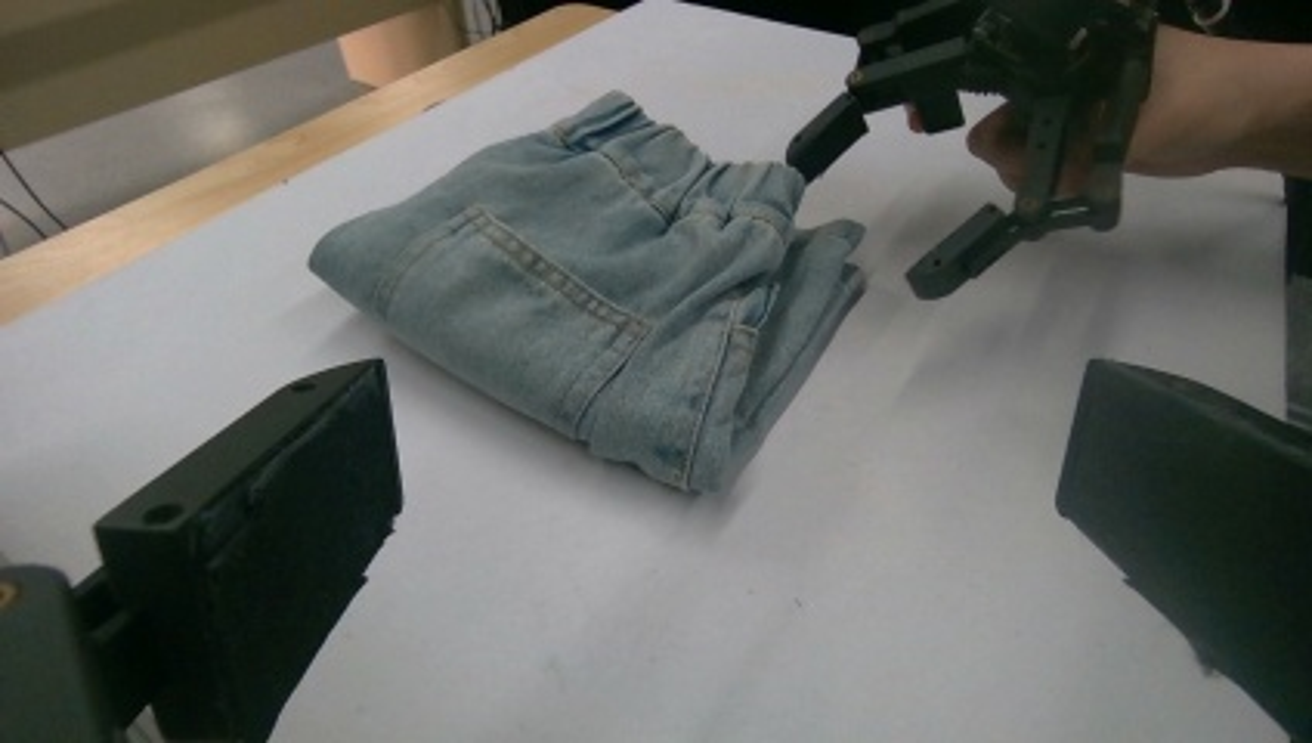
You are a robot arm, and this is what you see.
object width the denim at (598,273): 17.3 centimetres
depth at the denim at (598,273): 26.0 centimetres
